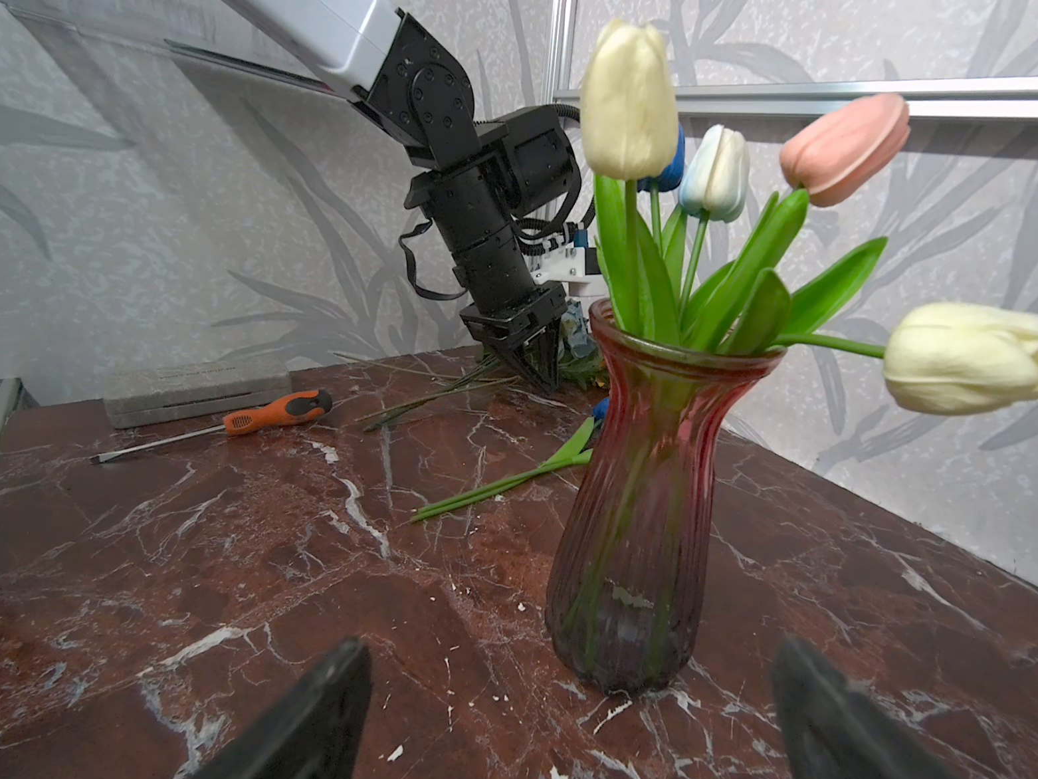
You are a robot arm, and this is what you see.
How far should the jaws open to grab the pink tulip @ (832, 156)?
That'd be about 1.2 in.
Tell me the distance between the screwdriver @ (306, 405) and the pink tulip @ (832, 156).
The distance is about 20.4 in.
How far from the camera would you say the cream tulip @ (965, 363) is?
That's 5.5 in.
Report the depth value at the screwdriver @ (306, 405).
Somewhere near 19.7 in.
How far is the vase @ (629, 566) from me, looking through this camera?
9.7 in from the camera.
